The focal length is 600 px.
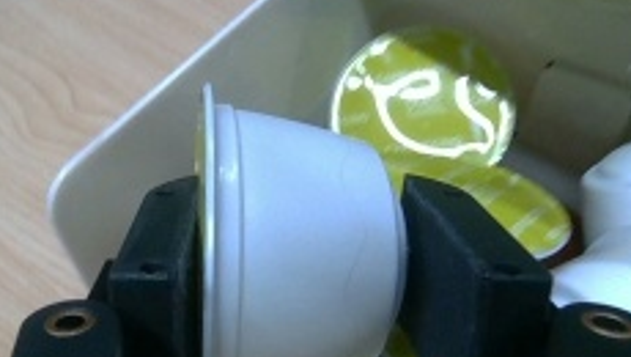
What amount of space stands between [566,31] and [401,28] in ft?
0.148

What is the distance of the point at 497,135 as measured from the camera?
181 millimetres

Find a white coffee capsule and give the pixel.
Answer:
(294, 248)

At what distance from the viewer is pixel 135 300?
0.223 feet

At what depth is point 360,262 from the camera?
0.080 meters

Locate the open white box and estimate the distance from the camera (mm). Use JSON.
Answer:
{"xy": [122, 166], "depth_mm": 127}

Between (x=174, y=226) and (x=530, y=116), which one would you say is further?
(x=530, y=116)

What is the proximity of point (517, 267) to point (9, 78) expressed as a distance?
308 millimetres

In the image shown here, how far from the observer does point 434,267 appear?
0.283 feet

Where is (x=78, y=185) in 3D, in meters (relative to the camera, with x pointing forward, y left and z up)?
(0.119, 0.050, -0.001)

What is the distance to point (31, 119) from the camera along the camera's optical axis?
28.6 cm

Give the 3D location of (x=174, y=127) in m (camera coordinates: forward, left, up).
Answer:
(0.136, 0.033, 0.012)

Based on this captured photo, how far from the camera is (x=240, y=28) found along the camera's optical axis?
0.466 ft

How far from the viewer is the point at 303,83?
0.571 feet

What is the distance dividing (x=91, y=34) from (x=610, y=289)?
29.5cm

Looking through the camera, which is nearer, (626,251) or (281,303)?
(281,303)

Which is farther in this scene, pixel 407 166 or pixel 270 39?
pixel 407 166

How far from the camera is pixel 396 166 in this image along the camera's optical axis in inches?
6.95
